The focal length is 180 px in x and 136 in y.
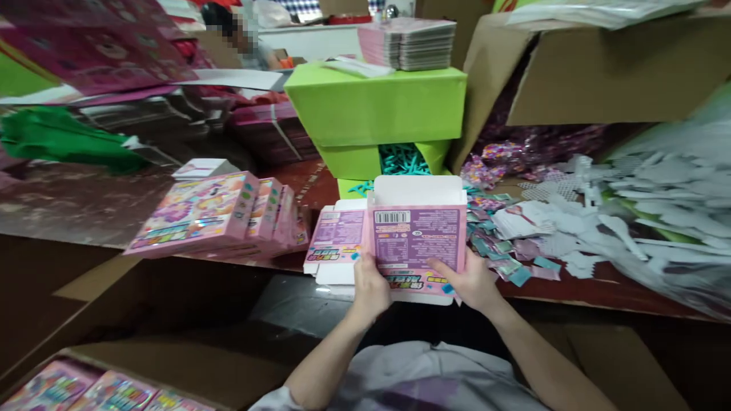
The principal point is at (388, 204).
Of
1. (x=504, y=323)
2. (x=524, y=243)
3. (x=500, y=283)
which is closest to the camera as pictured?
(x=504, y=323)

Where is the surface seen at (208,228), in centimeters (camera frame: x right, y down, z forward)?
(-27.1, 4.7, 27.2)

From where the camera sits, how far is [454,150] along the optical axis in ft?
2.007

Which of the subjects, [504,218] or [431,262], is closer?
[431,262]

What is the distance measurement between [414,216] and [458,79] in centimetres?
46.8

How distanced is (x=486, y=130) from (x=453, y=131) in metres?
0.129

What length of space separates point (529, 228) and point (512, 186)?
21.4 cm

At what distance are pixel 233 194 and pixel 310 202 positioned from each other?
0.320 meters

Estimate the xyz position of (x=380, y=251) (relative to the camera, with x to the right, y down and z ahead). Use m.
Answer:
(-0.014, 0.087, 0.256)

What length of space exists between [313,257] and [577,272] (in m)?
0.623

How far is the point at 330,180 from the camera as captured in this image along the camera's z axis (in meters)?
0.697

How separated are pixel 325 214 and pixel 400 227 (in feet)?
1.001

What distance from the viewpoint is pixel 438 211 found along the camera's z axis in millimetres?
239

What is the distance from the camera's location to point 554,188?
55.7cm

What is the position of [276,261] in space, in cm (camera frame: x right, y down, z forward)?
(-49.8, 33.2, 79.8)

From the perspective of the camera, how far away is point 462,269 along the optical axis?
0.251 metres

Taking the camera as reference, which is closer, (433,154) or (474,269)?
(474,269)

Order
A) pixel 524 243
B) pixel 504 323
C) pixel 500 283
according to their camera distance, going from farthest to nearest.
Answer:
pixel 524 243
pixel 500 283
pixel 504 323

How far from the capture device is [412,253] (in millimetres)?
258

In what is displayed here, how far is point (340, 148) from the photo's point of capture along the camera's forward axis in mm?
534

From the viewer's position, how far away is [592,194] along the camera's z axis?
1.785 feet

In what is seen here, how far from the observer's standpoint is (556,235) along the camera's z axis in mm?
477
